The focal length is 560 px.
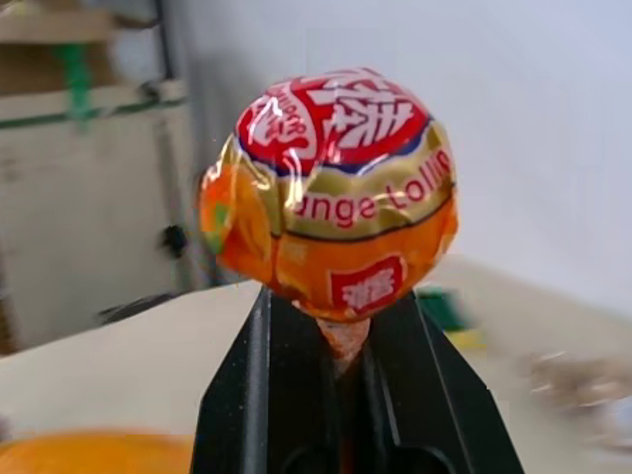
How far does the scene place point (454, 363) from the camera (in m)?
0.069

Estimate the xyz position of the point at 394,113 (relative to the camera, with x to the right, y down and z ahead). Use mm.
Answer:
(9, -14, 62)

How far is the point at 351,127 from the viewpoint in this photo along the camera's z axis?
0.198 feet

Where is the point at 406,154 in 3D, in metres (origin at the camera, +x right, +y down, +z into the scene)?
(0.010, -0.009, 0.060)

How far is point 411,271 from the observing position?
0.062 meters

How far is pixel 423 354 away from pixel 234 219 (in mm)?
28

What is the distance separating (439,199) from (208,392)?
34 millimetres

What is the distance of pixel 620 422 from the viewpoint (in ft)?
1.403

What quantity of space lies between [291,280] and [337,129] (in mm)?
17

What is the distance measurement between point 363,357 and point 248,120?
1.25 inches

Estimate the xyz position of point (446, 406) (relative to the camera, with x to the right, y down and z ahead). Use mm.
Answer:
(15, 19, 63)

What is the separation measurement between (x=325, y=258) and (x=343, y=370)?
0.019m

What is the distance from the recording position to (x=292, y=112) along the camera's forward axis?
6.2 cm

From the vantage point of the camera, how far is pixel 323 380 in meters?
0.064

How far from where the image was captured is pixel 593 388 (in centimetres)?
45.1

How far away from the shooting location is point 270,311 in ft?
0.239

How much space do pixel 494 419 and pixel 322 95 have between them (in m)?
0.042

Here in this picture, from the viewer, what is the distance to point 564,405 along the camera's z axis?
0.459 metres
